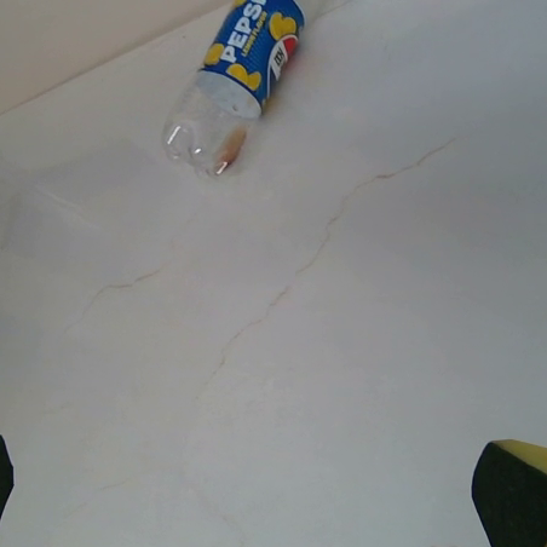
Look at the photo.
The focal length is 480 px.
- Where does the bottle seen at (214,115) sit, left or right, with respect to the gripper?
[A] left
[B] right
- A
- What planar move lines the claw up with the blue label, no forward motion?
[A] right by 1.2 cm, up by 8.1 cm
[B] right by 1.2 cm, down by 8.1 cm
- A
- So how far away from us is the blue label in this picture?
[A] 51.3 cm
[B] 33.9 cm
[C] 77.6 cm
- B
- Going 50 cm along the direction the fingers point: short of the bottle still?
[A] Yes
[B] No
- B
